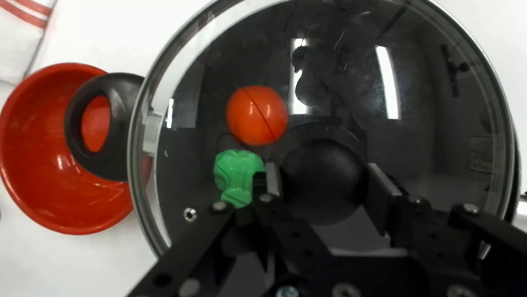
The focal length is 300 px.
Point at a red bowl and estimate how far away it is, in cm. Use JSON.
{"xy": [38, 165], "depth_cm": 31.7}
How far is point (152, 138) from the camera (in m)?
0.218
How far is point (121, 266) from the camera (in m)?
0.345
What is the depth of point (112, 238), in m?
0.344
